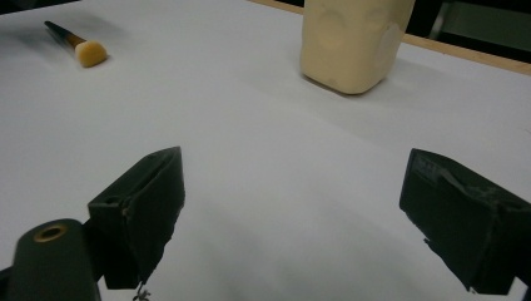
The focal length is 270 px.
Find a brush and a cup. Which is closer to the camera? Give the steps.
Brush: at (78, 44), depth ≈ 32.8 cm
Cup: at (355, 40), depth ≈ 23.5 cm
Comparison: 23.5 < 32.8
Closer to the camera: cup
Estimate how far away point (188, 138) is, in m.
0.231
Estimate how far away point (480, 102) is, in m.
0.274
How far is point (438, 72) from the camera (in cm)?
32.1
